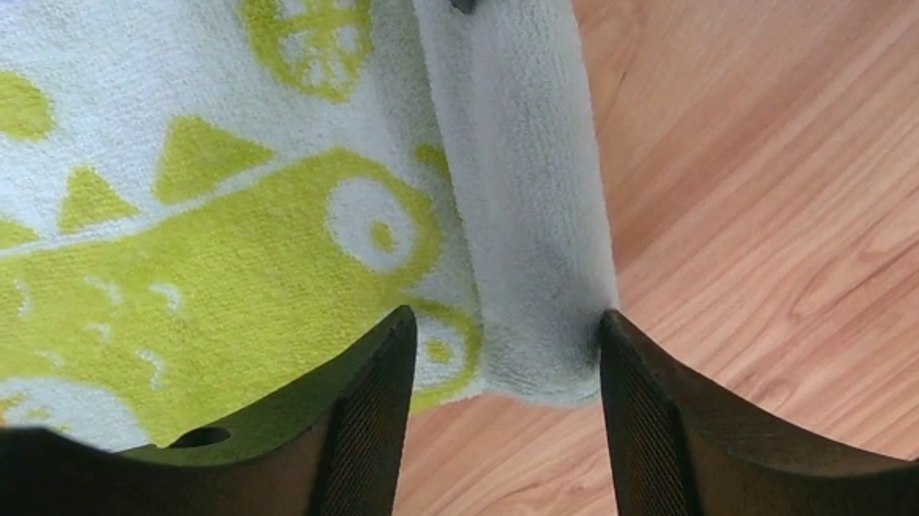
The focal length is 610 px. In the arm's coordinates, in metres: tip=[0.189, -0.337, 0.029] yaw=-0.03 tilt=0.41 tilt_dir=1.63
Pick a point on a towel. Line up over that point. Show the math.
Towel: at (262, 152)
Where the gripper would land: (507, 328)
Gap right in the picture ≈ -0.056 m
Gap up in the picture ≈ 0.041 m
Picture right, in the arm's axes = (cos(yaw), sin(yaw)) = (cos(-0.03), sin(-0.03)) = (1.000, -0.030)
Picture up, in the arm's axes = (-sin(yaw), cos(yaw)) = (0.030, 1.000)
Move = gap right · picture right + gap up · picture up = -0.056 · (1.000, -0.030) + 0.041 · (0.030, 1.000) = (-0.055, 0.043) m
New position = tip + move = (0.189, -0.337) + (-0.055, 0.043) = (0.134, -0.294) m
Distance to move = √((-0.055)² + 0.043²) = 0.070 m
Lined up already (within 0.02 m)? 0.070 ≥ 0.02, so no
